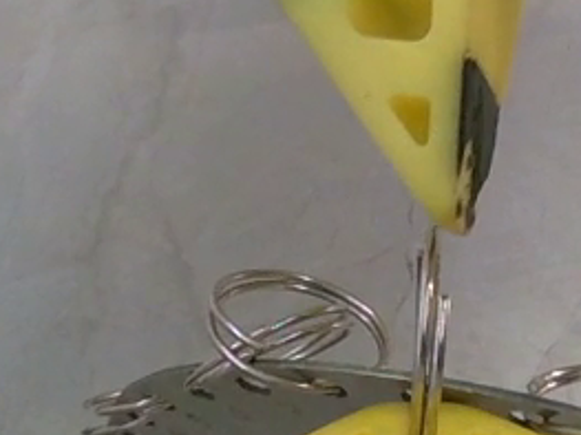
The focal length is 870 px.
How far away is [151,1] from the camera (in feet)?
1.459

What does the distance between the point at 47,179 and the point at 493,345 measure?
0.660 feet

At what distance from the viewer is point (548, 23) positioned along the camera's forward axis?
1.187 feet

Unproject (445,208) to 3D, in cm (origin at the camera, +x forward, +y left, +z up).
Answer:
(10.1, -1.8, 0.1)

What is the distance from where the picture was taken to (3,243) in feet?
1.175

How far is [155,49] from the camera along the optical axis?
41.7 centimetres

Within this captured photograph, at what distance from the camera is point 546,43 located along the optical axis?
354mm

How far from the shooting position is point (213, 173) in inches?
13.93

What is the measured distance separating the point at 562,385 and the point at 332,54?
18.3 centimetres

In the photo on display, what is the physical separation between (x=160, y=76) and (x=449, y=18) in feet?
1.047

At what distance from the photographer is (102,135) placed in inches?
15.19

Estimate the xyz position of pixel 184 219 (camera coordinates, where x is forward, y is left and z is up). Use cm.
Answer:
(34.1, 3.9, 0.0)

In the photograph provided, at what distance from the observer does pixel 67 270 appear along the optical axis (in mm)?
341

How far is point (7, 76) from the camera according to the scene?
0.431m

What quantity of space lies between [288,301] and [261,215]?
0.041 m

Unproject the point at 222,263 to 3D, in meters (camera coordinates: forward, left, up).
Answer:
(0.323, 0.024, -0.016)
